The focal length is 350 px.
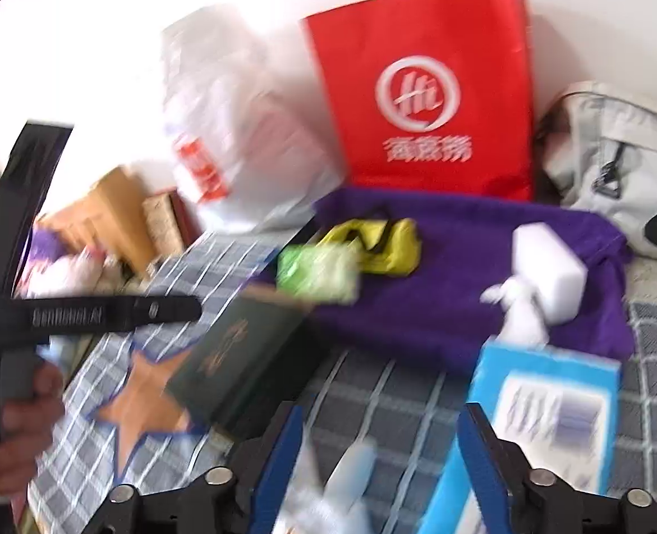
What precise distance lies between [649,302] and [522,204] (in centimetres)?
17.1

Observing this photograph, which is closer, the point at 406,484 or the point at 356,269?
the point at 406,484

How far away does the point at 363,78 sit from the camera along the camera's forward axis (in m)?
0.342

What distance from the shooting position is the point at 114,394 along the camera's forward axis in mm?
335

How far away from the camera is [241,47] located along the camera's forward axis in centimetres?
33.7

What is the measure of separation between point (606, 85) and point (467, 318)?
0.282m

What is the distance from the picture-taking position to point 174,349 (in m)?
0.360

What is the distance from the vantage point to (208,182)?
1.430 feet

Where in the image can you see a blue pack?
(531, 445)

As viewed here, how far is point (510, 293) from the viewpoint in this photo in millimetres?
253

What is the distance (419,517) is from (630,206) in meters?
0.345

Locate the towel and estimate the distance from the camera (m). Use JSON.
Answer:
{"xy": [458, 287], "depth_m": 0.302}

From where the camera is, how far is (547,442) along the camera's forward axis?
0.420 feet

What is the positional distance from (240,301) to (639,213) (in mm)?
396

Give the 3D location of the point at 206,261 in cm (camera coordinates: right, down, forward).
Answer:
(-17.7, -1.2, 48.2)

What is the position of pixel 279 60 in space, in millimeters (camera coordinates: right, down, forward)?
(-90, -334, 484)

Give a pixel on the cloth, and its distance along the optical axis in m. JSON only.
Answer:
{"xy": [520, 315], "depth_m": 0.230}

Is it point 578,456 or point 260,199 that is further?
point 260,199

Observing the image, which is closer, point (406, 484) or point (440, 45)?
point (406, 484)

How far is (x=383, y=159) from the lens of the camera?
402 millimetres
